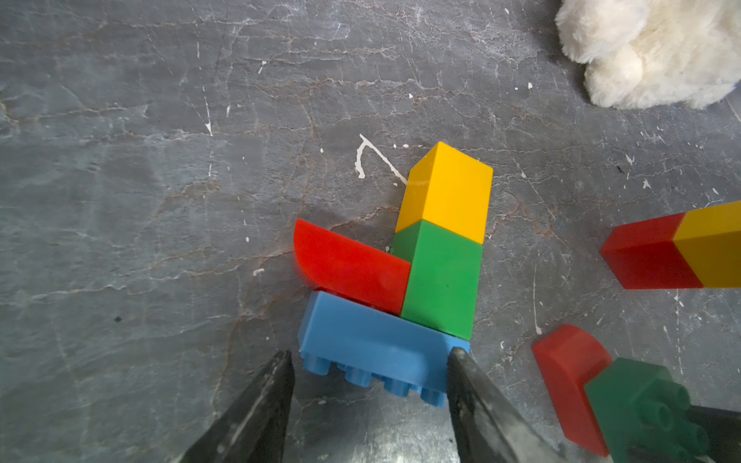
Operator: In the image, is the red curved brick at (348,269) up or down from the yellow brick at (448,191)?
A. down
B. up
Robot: A
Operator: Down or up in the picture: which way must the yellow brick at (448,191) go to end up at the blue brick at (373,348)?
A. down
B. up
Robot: A
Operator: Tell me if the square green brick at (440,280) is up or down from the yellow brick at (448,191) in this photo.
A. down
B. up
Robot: A
